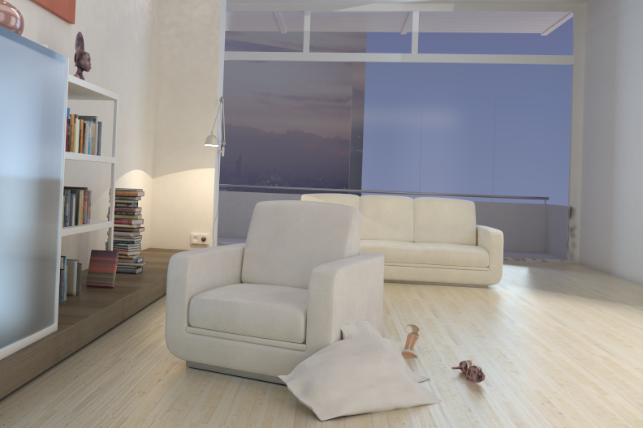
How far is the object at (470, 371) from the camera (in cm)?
368.5
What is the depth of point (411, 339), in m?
4.12
